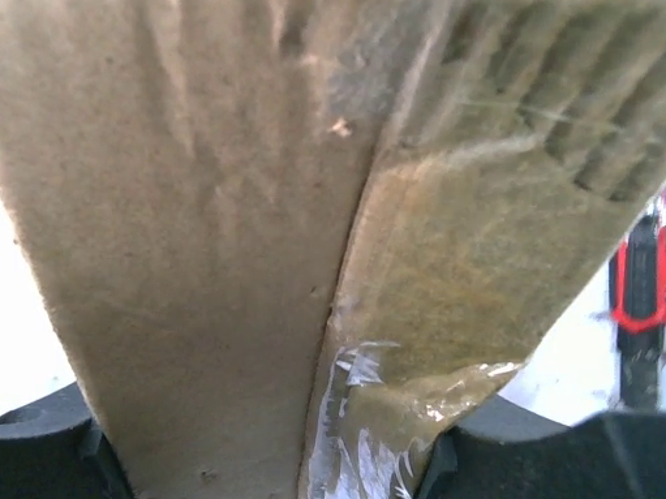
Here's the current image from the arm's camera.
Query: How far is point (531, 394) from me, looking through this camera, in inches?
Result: 11.6
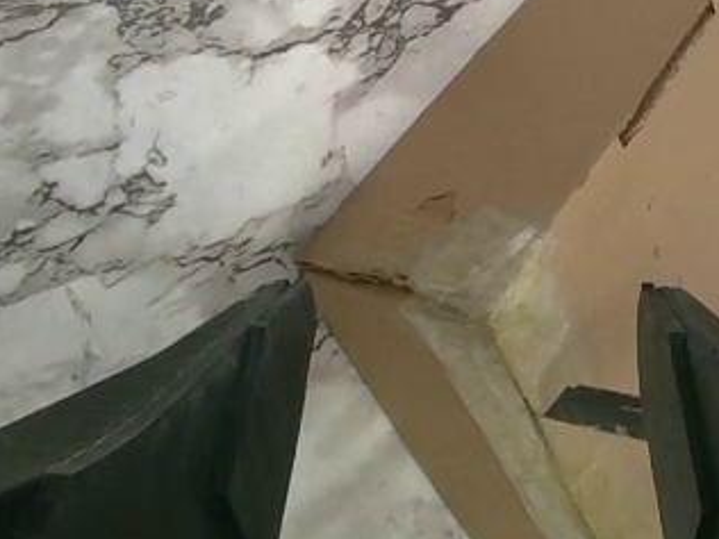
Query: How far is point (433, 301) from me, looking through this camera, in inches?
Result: 7.3
